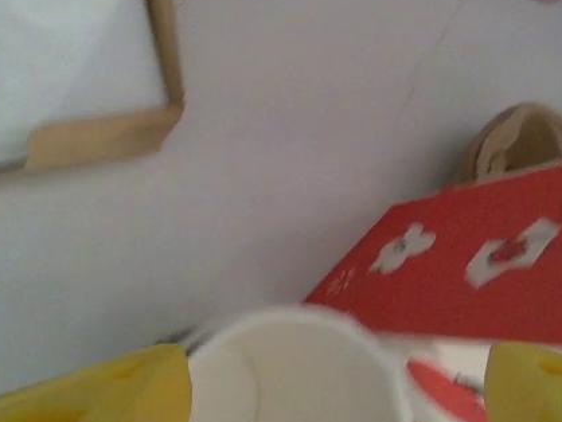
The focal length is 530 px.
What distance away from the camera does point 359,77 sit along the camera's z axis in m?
0.344

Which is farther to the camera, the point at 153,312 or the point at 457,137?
the point at 457,137

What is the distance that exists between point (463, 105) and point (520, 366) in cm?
33.4

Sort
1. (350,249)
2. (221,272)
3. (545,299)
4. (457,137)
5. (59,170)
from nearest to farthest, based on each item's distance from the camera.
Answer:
(545,299)
(59,170)
(221,272)
(350,249)
(457,137)

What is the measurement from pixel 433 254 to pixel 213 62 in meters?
0.164

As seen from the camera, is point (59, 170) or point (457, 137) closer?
point (59, 170)

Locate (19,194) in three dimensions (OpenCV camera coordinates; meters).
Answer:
(-0.120, -0.008, 0.255)

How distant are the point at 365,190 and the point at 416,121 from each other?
0.068 m

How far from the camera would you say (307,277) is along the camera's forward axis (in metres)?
0.309

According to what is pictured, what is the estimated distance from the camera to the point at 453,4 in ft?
1.284

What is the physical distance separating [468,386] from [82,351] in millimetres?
173

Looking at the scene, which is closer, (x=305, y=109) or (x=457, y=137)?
(x=305, y=109)

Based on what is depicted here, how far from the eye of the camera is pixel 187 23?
0.300 m

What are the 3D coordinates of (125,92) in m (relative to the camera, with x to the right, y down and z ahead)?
(-0.072, -0.056, 0.252)

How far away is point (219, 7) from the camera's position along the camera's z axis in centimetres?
30.9

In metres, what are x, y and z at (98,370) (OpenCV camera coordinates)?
(-0.027, 0.024, 0.085)

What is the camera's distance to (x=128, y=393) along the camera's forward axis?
0.251 feet

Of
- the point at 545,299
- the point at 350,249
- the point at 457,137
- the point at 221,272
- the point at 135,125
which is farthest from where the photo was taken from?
the point at 457,137

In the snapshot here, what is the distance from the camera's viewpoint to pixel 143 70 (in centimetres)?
25.5

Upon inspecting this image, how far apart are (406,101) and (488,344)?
0.748ft

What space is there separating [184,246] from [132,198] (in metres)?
0.036

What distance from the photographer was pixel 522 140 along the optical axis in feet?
1.141

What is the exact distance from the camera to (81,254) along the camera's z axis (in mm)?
263
